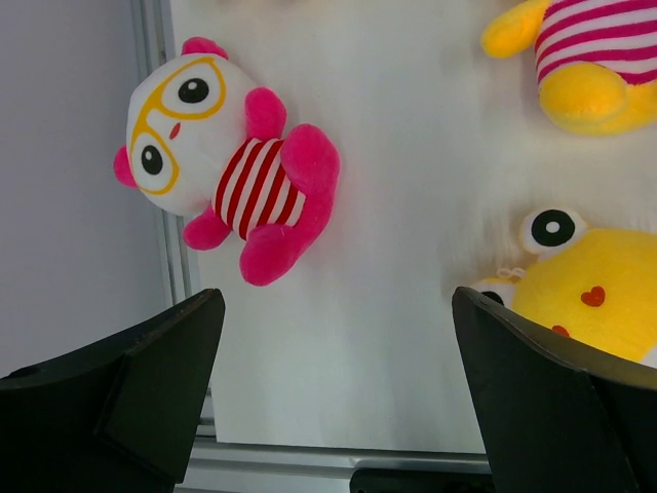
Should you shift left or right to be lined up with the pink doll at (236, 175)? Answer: left
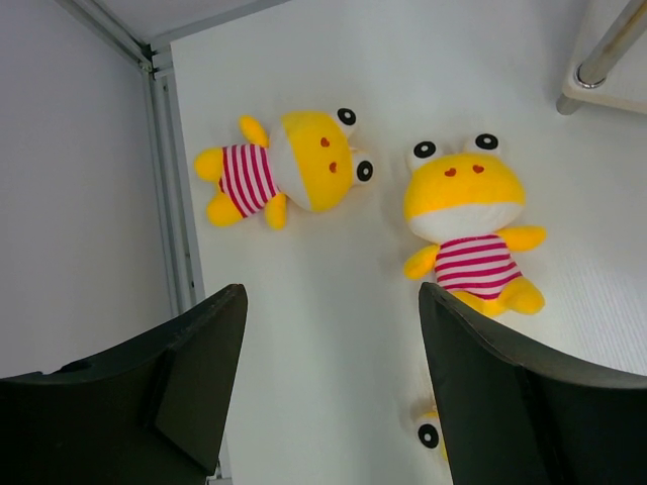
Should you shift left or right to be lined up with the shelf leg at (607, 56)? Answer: right
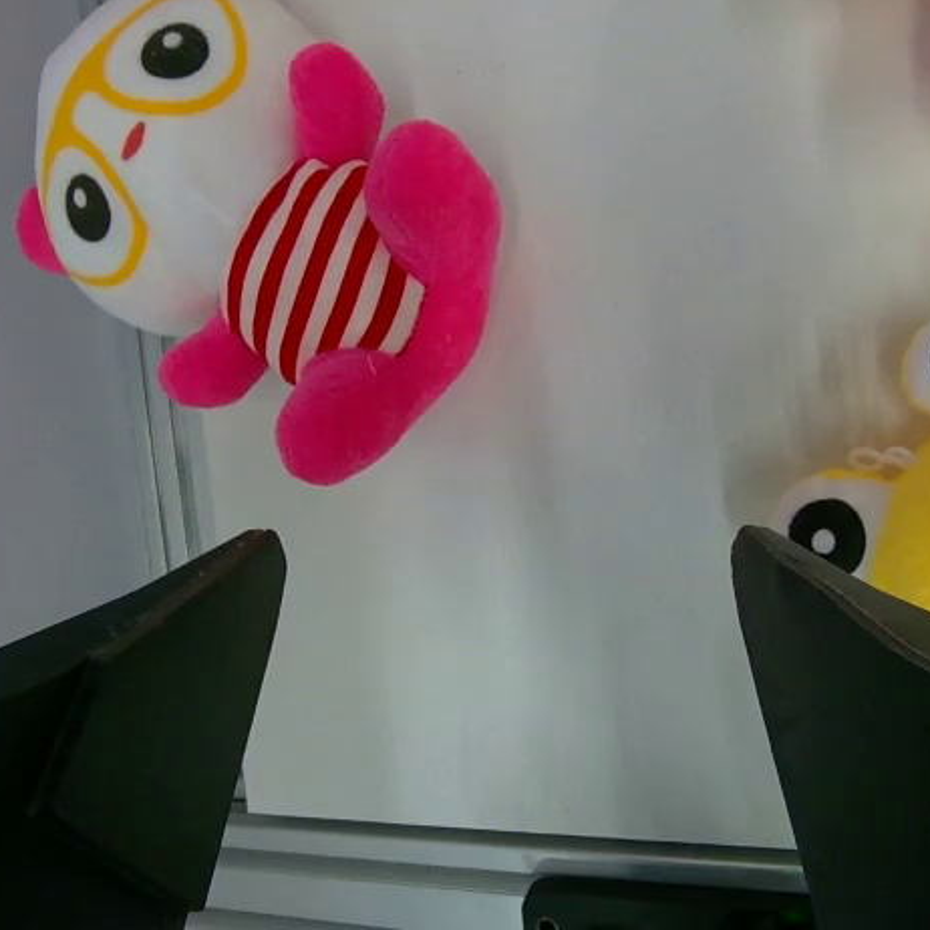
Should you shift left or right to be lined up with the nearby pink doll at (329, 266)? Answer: left
